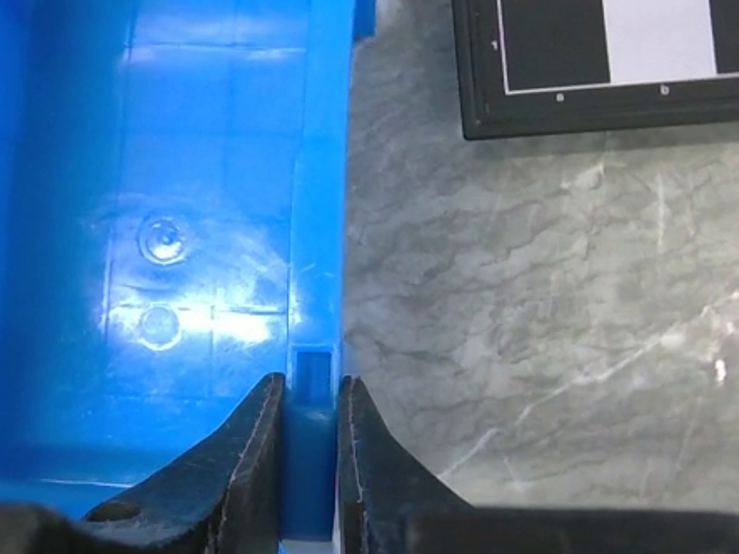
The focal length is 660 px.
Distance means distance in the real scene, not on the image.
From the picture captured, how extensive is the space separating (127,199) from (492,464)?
0.546 ft

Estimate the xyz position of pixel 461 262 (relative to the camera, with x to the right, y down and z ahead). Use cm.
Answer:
(3.4, -0.5, 24.5)

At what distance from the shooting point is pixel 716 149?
0.249 metres

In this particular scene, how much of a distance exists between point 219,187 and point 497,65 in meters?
0.109

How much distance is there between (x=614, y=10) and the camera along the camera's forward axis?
236 mm

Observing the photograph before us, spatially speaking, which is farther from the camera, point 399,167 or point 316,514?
point 399,167

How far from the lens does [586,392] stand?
0.238 meters

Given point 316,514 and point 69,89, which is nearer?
point 316,514

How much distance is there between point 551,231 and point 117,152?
0.541 feet

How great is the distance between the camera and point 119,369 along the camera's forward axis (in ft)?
0.767

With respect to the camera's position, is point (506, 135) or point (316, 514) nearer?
point (316, 514)

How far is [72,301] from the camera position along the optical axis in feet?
0.780

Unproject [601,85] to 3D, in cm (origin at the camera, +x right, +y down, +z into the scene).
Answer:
(8.0, -6.6, 23.3)

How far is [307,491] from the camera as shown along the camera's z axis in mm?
123

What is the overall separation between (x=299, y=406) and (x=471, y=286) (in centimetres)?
13.1

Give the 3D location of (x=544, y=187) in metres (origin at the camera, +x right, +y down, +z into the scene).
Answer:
(0.065, -0.033, 0.248)

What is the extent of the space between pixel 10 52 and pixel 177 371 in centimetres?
13.5

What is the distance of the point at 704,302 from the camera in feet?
0.791

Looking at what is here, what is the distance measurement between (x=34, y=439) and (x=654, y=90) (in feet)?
0.830

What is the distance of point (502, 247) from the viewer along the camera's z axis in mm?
246

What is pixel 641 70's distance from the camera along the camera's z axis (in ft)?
0.766
